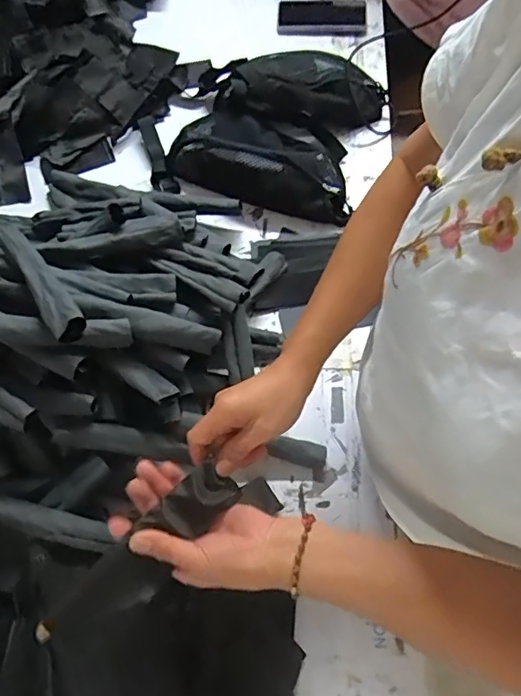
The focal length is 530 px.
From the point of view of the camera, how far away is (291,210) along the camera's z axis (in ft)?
2.778

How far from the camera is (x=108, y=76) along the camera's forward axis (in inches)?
36.82

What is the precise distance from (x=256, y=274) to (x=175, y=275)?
13.8cm

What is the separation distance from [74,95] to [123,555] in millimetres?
793

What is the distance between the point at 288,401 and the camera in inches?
19.12

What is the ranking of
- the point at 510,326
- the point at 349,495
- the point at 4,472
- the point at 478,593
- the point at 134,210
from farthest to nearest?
the point at 134,210 → the point at 349,495 → the point at 4,472 → the point at 478,593 → the point at 510,326

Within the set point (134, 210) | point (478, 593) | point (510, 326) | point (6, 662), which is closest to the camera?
point (510, 326)

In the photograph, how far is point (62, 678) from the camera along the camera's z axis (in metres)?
0.528

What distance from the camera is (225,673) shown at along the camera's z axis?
22.25 inches

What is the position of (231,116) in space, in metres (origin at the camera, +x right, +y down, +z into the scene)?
(-0.048, -0.383, 0.879)

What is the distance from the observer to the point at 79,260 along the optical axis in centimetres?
65.6

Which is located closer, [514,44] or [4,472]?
[514,44]

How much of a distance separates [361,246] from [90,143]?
625 millimetres

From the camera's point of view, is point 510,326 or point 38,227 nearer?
point 510,326

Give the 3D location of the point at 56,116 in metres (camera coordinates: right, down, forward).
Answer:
(-0.347, -0.394, 0.906)

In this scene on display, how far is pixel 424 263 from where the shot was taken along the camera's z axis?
1.041 feet

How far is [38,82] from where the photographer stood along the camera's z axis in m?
0.907

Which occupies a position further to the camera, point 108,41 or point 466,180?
point 108,41

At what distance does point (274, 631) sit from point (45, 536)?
275 millimetres

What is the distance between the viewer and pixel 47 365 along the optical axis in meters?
0.570

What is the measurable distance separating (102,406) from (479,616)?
444 millimetres

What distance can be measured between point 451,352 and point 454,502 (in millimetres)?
92

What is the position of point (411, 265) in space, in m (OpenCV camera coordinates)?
(0.092, -0.050, 0.325)
